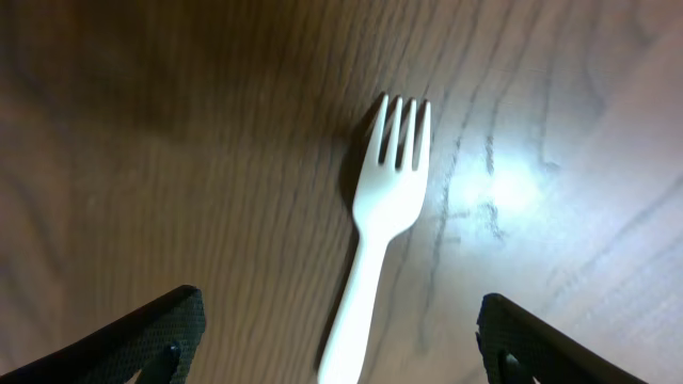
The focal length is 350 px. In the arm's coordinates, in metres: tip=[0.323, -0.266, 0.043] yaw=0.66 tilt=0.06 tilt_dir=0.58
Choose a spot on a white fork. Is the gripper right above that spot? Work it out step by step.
White fork: pixel (386, 208)
Spot straight below the gripper: (330, 220)
Offset right in the image ≈ 0.021 m
Offset up in the image ≈ 0.012 m
Image right, in the arm's axes = (cos(yaw), sin(yaw)) = (cos(0.66), sin(0.66)) = (0.790, 0.613)
Image up, in the arm's axes = (-sin(yaw), cos(yaw)) = (-0.613, 0.790)
Move = offset right × image right + offset up × image up = 0.021 × (0.790, 0.613) + 0.012 × (-0.613, 0.790) = (0.009, 0.022) m
Goal = tip + move = (0.323, -0.266) + (0.009, 0.022) = (0.332, -0.244) m
Length of the move = √(0.009² + 0.022²) = 0.024 m
Lined up (within 0.02 m)? 0.024 ≥ 0.02, so no
